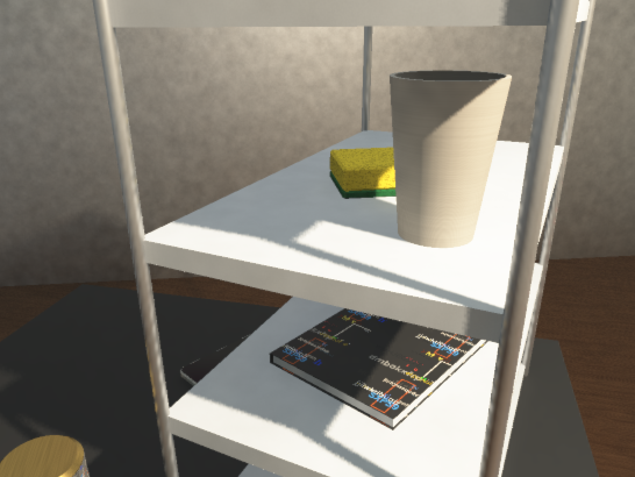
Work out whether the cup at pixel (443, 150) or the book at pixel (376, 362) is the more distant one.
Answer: book
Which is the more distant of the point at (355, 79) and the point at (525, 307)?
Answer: point at (355, 79)
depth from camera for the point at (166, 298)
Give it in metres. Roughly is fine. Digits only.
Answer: 0.93
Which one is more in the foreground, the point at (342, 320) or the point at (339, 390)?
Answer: point at (339, 390)
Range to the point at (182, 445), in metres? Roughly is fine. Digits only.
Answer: 0.60
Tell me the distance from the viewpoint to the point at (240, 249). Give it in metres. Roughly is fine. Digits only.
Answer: 0.34
